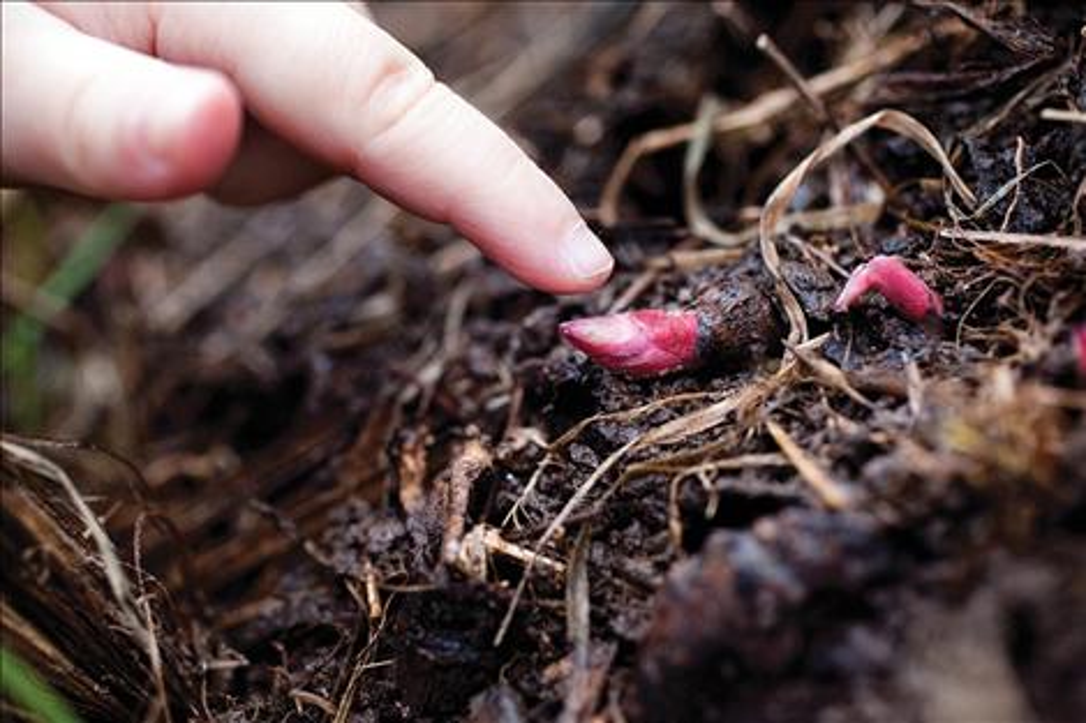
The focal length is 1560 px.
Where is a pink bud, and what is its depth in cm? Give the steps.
Pixel: (638, 340)
Edges: (562, 336), (696, 343)
Apparent size = √((696 − 562)² + (343 − 336)²) = 134 px
Actual size ≈ 1.7 cm
Depth = focal length × actual size ÷ apparent size = 1560 × 1.7 ÷ 134 = 19.8 cm
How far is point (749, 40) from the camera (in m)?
0.280
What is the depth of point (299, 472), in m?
0.250
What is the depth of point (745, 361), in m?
0.202
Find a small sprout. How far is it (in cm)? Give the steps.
Pixel: (680, 333)
Edges: (569, 343), (775, 317)
Apparent size = √((775 − 569)² + (343 − 317)²) = 208 px
Actual size ≈ 2.7 cm
Depth = focal length × actual size ÷ apparent size = 1560 × 2.7 ÷ 208 = 20.2 cm
